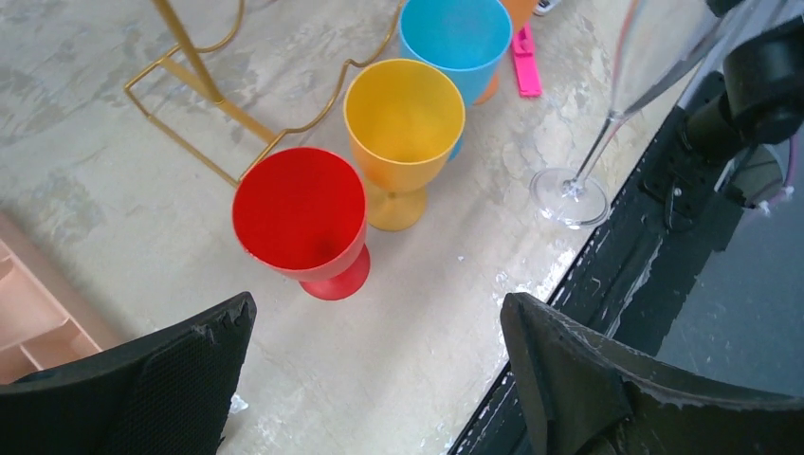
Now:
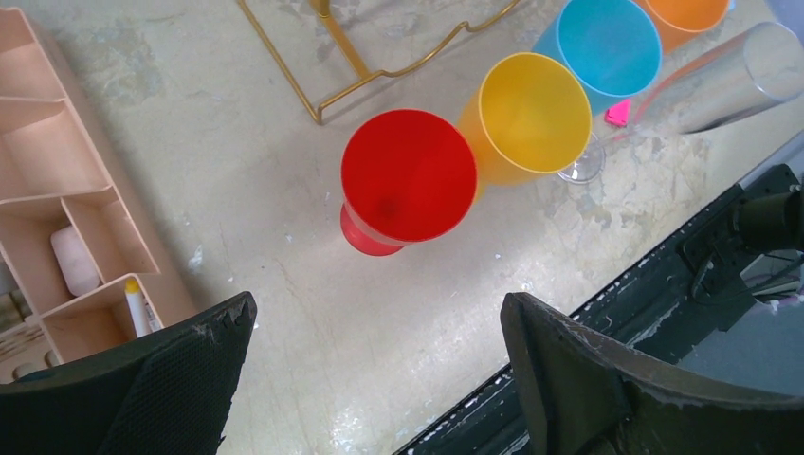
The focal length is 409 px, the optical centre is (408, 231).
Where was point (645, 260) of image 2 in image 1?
[611, 210]
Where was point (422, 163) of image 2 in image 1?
[329, 195]
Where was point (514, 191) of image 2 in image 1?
[455, 191]
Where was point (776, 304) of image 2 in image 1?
[765, 206]
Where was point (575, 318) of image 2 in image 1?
[561, 291]
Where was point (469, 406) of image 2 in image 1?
[483, 416]
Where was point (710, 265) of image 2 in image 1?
[677, 192]
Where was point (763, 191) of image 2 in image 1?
[703, 103]
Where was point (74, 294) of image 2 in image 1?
hidden
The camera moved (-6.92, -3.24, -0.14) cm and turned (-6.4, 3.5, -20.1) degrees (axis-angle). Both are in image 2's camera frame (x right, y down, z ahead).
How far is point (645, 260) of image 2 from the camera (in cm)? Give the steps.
In image 1: (611, 210)
Lens distortion: small
Corrected for the turn = (611, 210) rotated by (6.4, -3.5, 20.1) degrees = (584, 231)
Parallax in x = 584 − 645 = -61 px
Pixels from centre = 584 − 408 = 176 px
Depth = (focal length × move right − pixels from centre × move ahead) / parallax = (409 × (-6.92) − 176 × (-0.14)) / (-61) = (-2830.28 − (-24.64)) / (-61) = -2805.64 / (-61) = 46.0 cm
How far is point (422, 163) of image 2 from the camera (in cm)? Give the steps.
In image 1: (329, 195)
Lens distortion: small
Corrected for the turn = (329, 195) rotated by (6.4, -3.5, 20.1) degrees = (327, 118)
Parallax in x = 327 − 422 = -95 px
Pixels from centre = 327 − 408 = -81 px
Depth = (focal length × move right − pixels from centre × move ahead) / parallax = (409 × (-6.92) − (-81) × (-0.14)) / (-95) = (-2830.28 − 11.34) / (-95) = -2841.62 / (-95) = 29.9 cm
